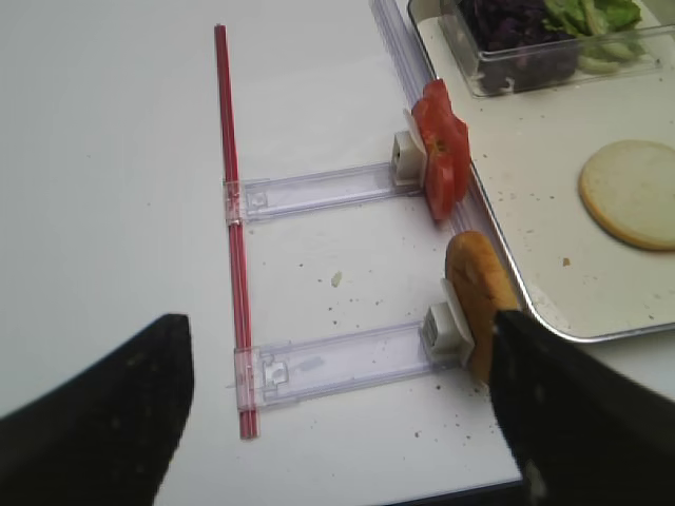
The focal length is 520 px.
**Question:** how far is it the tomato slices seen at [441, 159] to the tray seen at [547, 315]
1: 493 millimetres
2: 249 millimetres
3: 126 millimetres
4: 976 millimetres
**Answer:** 3

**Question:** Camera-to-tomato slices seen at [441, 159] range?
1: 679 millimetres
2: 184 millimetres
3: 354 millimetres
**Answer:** 3

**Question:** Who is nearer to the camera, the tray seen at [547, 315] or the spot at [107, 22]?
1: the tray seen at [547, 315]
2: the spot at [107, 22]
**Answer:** 1

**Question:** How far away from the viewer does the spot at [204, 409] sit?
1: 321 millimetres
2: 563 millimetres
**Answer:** 1

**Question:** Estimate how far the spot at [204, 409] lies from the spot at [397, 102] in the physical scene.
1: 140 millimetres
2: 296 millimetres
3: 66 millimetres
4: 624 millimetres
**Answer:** 2

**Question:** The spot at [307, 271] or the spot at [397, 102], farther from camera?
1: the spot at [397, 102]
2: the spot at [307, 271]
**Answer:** 1

